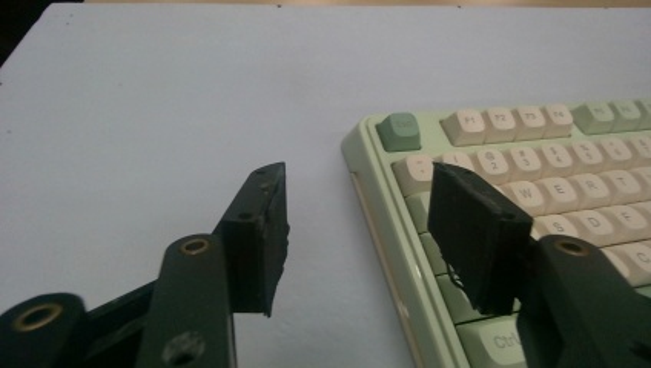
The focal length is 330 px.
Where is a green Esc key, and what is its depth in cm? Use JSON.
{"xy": [398, 132], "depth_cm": 16.4}
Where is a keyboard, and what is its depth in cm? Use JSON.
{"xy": [561, 154], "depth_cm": 16.9}
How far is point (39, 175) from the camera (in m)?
0.18
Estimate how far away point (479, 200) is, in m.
0.08
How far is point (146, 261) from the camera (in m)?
0.15
